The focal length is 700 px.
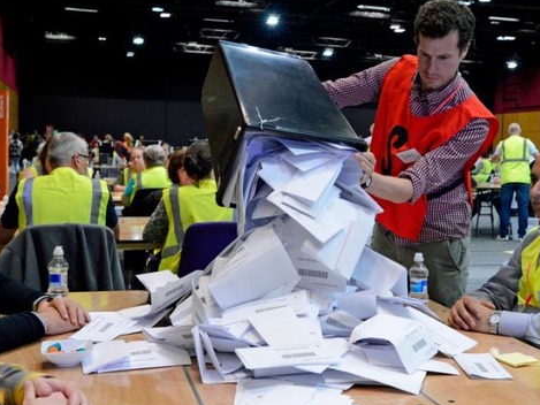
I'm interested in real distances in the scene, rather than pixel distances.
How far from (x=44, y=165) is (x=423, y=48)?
3.82 metres

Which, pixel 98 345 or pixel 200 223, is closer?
pixel 98 345

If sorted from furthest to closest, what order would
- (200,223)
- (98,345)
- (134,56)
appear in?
(134,56) → (200,223) → (98,345)

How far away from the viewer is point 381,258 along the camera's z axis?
195 centimetres

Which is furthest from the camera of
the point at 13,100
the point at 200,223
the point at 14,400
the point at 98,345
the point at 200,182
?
the point at 13,100

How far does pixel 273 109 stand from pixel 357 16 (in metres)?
16.2

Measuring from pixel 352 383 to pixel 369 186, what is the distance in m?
0.80

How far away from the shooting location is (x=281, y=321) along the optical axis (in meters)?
1.69

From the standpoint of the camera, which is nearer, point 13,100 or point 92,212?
point 92,212

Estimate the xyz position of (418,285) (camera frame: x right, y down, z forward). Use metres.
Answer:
(0.54, 0.30, 2.50)

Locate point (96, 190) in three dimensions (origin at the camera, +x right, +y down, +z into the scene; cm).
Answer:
(-103, -7, 423)

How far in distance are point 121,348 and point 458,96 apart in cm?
149

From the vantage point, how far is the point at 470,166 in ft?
8.40

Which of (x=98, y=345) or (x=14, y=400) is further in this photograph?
(x=98, y=345)

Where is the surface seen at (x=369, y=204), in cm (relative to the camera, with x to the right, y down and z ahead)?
(27, 0, 192)

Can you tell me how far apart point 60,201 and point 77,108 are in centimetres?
2127

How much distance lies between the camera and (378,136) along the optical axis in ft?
9.07

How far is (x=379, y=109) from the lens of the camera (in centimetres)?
274

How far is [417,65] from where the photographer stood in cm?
263

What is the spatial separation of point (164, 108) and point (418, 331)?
24097 mm

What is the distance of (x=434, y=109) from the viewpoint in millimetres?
2552

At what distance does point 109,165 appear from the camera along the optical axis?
1348 centimetres

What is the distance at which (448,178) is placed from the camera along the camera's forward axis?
251 centimetres
